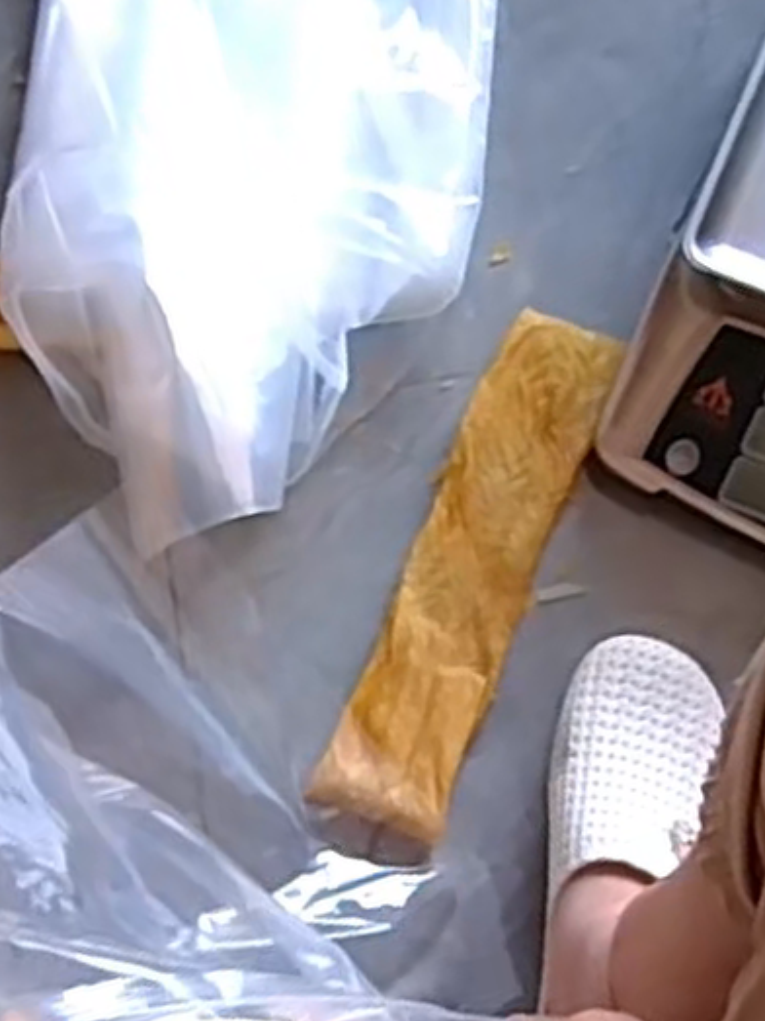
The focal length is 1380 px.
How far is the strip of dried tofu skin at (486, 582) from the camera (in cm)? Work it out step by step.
Edge pixels: (567, 320), (369, 830)
Actual span ~ 30.1 cm
Span in the image = sqrt((567 - 369)**2 + (830 - 320)**2) = 547 px
Depth = focal length * actual span / span in the image = 1380 * 30.1 / 547 = 75.9 cm
